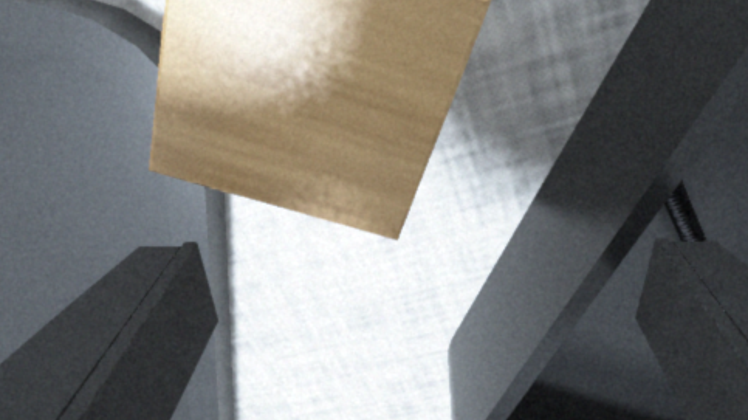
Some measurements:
fingertips to the block = 1.5 cm to the left / 3.4 cm up / 0.1 cm forward.
offset from gripper axis to point (487, 399) = 1.3 cm to the right / 3.7 cm down.
point (8, 48) ahead of fingertips along the tool axis = 3.6 cm.
point (8, 48) alignment move from the tool axis = 8.0 cm to the left / 2.7 cm up.
